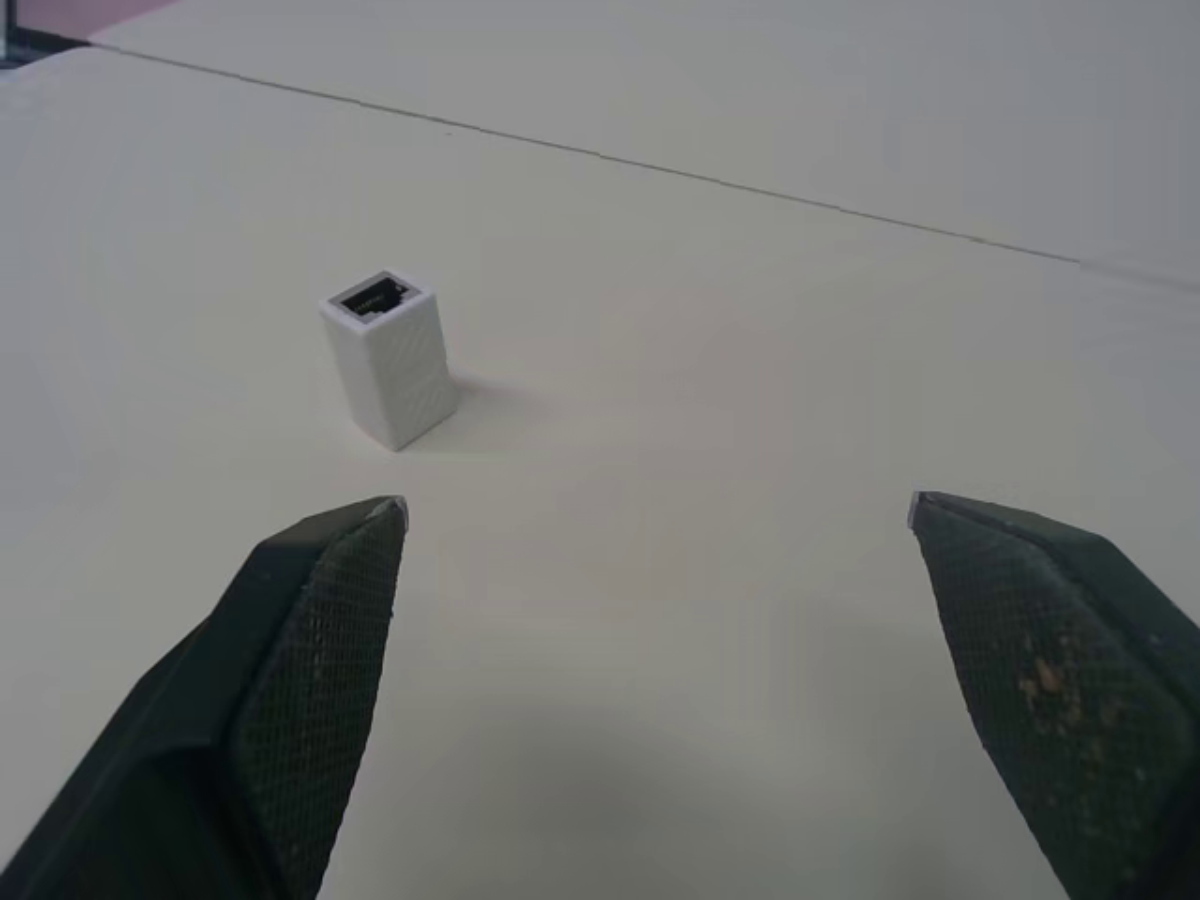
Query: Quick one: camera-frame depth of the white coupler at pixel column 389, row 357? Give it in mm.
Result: Looks like 172 millimetres.
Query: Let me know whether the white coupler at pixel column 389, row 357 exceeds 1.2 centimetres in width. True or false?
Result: True.
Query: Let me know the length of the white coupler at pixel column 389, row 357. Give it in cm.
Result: Looks like 4.3 centimetres.
